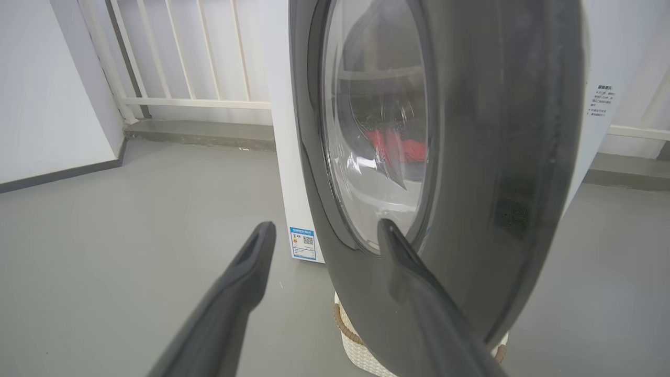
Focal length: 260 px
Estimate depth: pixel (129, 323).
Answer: Approximately 59.0 cm
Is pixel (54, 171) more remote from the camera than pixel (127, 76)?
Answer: Nope
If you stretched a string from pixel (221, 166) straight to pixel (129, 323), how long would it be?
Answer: Approximately 81.7 cm
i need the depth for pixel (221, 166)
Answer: Approximately 125.9 cm
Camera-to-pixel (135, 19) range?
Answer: Approximately 117.5 cm
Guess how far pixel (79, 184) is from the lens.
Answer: Approximately 110.4 cm
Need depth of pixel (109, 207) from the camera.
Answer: Approximately 96.4 cm
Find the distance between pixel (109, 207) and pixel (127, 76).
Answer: Approximately 80.8 cm
